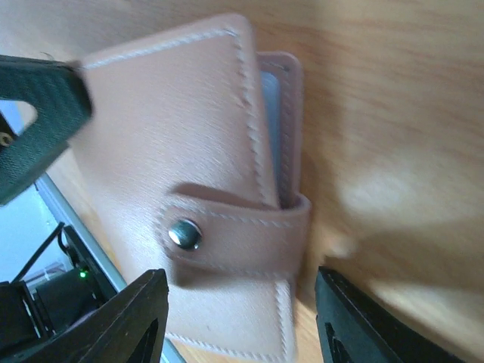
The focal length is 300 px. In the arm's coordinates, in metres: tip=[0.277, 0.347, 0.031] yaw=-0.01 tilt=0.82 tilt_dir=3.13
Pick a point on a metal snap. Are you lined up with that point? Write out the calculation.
Metal snap: pixel (185, 233)
Going straight down, the gripper lands at: (241, 284)
Gap right in the image ≈ -0.012 m
Gap up in the image ≈ 0.019 m
Image right, in the arm's axes = (cos(yaw), sin(yaw)) = (cos(-0.01), sin(-0.01)) = (1.000, -0.010)
Image up, in the arm's axes = (-sin(yaw), cos(yaw)) = (0.010, 1.000)
Move = gap right * image right + gap up * image up = -0.012 * (1.000, -0.010) + 0.019 * (0.010, 1.000) = (-0.012, 0.019) m
Target = tip + move = (0.277, 0.347) + (-0.012, 0.019) = (0.265, 0.366) m
Distance to move = sqrt((-0.012)^2 + 0.019^2) = 0.022 m
Lined up (within 0.02 m)? 0.022 >= 0.02, so no
